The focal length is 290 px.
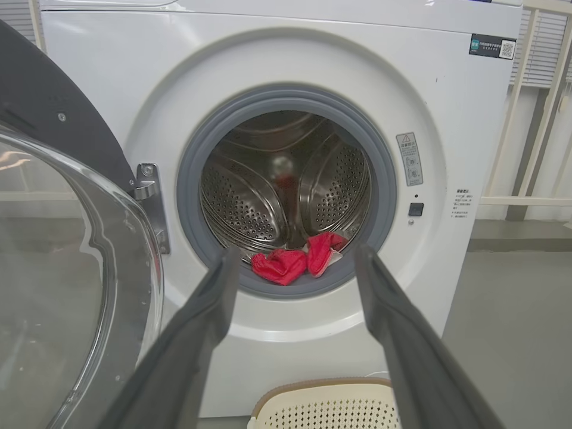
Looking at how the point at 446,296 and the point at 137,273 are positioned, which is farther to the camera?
the point at 446,296

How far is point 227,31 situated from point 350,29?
0.476ft

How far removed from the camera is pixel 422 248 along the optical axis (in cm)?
46.4

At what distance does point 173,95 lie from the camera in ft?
1.200

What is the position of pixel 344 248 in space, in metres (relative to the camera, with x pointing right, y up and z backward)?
(0.107, -0.064, -0.530)

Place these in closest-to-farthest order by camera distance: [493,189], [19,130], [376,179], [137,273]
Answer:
[19,130]
[137,273]
[376,179]
[493,189]

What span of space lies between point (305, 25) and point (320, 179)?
428 mm

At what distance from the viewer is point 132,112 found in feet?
1.168

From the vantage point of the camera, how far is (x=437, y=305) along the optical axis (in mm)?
492

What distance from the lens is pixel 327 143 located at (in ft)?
2.216

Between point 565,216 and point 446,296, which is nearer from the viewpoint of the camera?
point 446,296

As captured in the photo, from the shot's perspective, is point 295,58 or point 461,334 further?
point 461,334

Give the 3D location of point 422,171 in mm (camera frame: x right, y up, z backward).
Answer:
(202, 63, -422)

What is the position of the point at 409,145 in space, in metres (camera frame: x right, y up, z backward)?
(0.176, 0.099, -0.406)

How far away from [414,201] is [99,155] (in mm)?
414

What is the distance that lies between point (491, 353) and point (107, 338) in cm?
86.8

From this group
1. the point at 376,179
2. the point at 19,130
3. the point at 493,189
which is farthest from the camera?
the point at 493,189

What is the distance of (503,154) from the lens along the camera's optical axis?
1.298 m

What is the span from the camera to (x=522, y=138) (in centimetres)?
131.1

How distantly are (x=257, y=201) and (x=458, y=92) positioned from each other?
51.5 cm

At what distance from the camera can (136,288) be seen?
29.6 cm

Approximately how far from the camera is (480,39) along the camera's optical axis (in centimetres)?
34.6

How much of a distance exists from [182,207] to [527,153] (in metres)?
1.626
